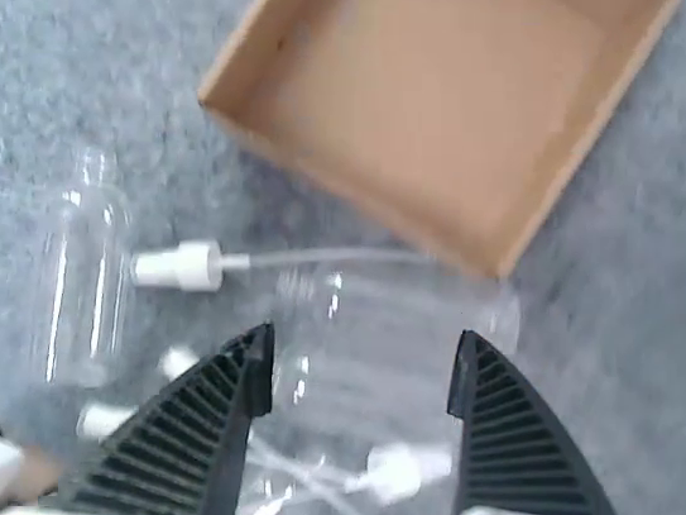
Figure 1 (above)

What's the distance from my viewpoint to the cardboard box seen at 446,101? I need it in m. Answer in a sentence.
The range from the camera to the cardboard box seen at 446,101 is 0.298 m.
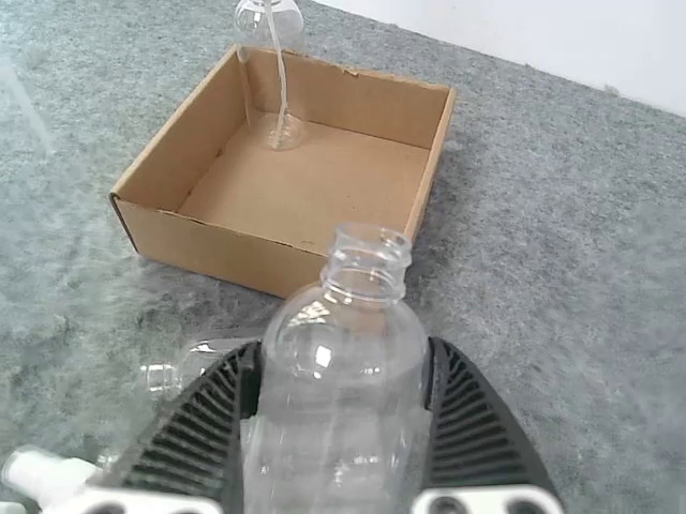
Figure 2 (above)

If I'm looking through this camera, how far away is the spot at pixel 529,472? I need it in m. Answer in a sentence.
The z-distance from the camera to the spot at pixel 529,472 is 0.082 m.
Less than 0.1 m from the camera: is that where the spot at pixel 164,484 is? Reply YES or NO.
YES
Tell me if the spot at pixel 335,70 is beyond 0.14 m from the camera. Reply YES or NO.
YES
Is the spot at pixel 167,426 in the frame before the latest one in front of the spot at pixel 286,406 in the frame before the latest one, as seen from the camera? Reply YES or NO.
YES
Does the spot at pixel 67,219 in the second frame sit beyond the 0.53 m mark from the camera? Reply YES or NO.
NO
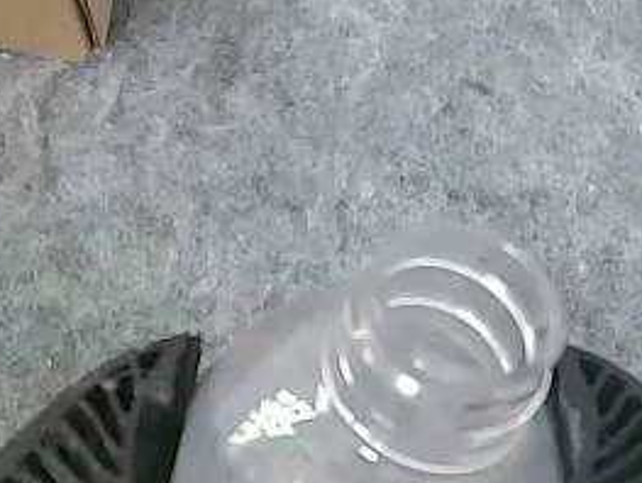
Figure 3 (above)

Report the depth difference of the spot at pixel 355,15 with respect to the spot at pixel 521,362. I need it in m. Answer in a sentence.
Measured from the camera, the spot at pixel 355,15 sits behind the spot at pixel 521,362 by 0.097 m.
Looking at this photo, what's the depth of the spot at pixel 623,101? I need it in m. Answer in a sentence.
The camera is separated from the spot at pixel 623,101 by 0.224 m.
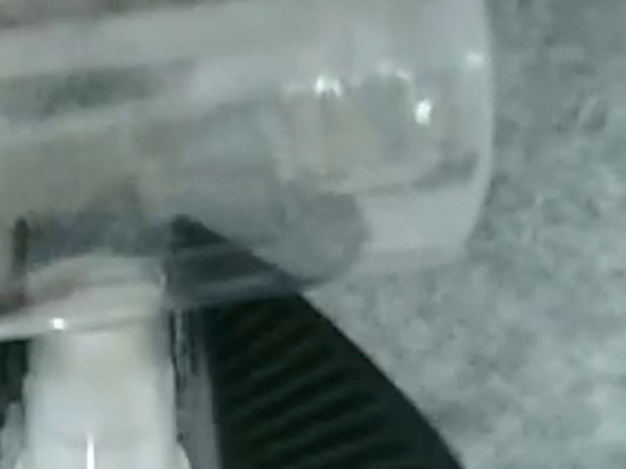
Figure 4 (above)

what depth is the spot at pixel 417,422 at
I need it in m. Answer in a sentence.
In this image, the depth of the spot at pixel 417,422 is roughly 0.127 m.
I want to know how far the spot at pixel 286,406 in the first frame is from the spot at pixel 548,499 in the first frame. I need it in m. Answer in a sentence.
As the crow flies, the spot at pixel 286,406 in the first frame to the spot at pixel 548,499 in the first frame is 0.221 m.
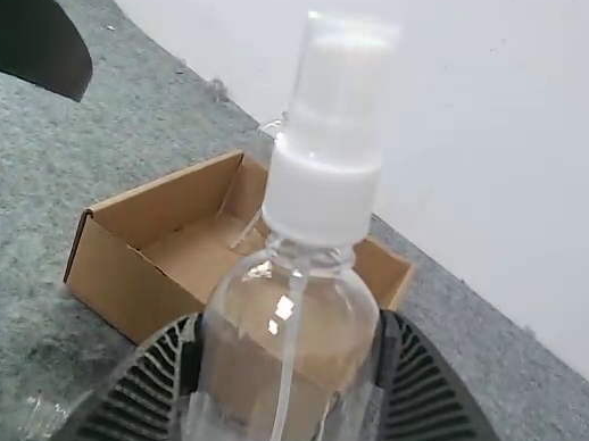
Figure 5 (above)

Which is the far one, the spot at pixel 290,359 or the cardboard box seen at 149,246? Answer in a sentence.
When the spot at pixel 290,359 and the cardboard box seen at 149,246 are compared by camera distance, the farther is the cardboard box seen at 149,246.
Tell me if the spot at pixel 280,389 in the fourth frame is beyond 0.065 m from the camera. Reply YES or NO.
YES
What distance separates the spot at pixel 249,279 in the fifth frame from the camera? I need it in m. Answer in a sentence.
The spot at pixel 249,279 in the fifth frame is at a depth of 0.117 m.
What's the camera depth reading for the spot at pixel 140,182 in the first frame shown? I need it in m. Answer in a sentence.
The spot at pixel 140,182 in the first frame shown lies at roughly 0.304 m from the camera.
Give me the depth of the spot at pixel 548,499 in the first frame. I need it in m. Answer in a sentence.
The camera is separated from the spot at pixel 548,499 in the first frame by 0.088 m.
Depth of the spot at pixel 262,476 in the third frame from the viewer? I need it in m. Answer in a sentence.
The spot at pixel 262,476 in the third frame has a depth from the camera of 0.128 m.
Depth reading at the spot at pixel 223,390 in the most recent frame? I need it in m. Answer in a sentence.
Measured from the camera, the spot at pixel 223,390 in the most recent frame is 0.119 m away.
